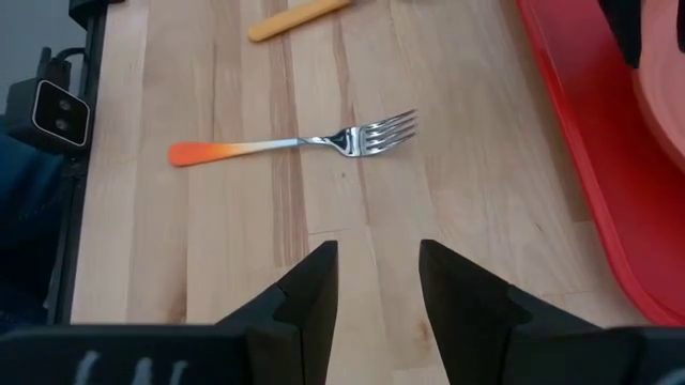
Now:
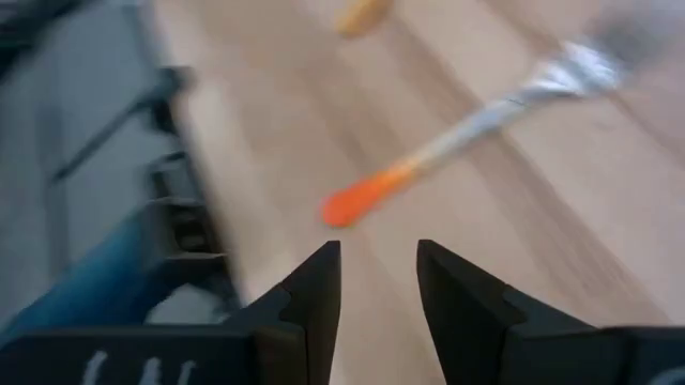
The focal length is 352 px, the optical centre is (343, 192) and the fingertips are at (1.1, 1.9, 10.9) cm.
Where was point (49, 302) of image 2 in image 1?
out of view
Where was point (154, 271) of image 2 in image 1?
[17, 131]
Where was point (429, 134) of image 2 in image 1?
[260, 133]
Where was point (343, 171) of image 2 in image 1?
[195, 128]
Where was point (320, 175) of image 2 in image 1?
[181, 125]
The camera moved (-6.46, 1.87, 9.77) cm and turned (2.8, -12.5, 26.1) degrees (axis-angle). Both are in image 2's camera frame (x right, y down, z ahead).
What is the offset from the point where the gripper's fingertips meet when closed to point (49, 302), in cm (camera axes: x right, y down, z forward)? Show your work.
In image 1: out of view, so can't triangulate
Estimated depth ≈ 21.9 cm
Right of the camera ≈ -18.5 cm
Down from the camera ≈ 6.9 cm
From the fingertips = (right, down, depth) - fingertips = (-18.5, 6.9, 21.9) - (1.1, 1.9, 10.9) = (-19.6, 5.0, 11.0) cm
Between the fingers? no
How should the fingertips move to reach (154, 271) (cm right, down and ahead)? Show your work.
In image 1: (17, 131)
Lens distortion: small, but there's too little parallax to triangulate reliably
Estimated depth ≈ 20.4 cm
Right of the camera = (x - centre x) · depth / focal length = (154 - 343) · 20.4 / 352 = -11.0 cm
Down from the camera = (y - centre y) · depth / focal length = (271 - 192) · 20.4 / 352 = 4.6 cm
From the fingertips = (right, down, depth) - fingertips = (-11.0, 4.6, 20.4) - (1.1, 1.9, 10.9) = (-12.1, 2.7, 9.5) cm
Between the fingers? no
